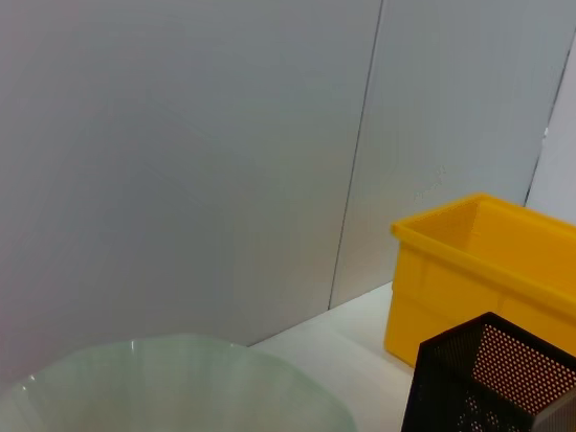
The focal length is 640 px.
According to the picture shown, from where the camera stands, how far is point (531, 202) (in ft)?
2.804

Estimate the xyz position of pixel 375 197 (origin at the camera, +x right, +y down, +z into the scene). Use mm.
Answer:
(79, -17, 579)

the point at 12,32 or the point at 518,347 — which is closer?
the point at 12,32

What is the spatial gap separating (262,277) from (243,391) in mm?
109

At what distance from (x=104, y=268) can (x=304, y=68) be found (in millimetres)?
193

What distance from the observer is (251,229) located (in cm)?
46.9

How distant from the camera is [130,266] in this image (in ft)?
1.303

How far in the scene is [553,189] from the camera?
0.835 m

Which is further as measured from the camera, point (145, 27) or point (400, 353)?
point (400, 353)

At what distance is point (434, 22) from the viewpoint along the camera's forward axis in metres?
0.545

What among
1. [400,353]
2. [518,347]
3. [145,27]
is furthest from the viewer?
[400,353]

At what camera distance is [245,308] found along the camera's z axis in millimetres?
499

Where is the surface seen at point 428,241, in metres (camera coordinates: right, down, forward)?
(0.104, 0.019, 0.473)

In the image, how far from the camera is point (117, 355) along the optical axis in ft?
1.317

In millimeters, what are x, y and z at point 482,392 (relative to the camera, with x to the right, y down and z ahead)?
(100, 92, 336)

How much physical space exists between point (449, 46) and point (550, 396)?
325 mm

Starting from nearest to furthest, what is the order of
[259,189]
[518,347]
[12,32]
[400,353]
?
[12,32] < [518,347] < [259,189] < [400,353]

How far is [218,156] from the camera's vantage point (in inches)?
16.43

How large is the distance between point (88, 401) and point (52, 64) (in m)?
0.201

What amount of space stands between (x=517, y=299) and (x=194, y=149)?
0.240 metres

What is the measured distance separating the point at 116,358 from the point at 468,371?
0.223 metres

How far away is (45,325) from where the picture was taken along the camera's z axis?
0.369m

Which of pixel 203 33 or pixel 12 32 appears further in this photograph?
pixel 203 33
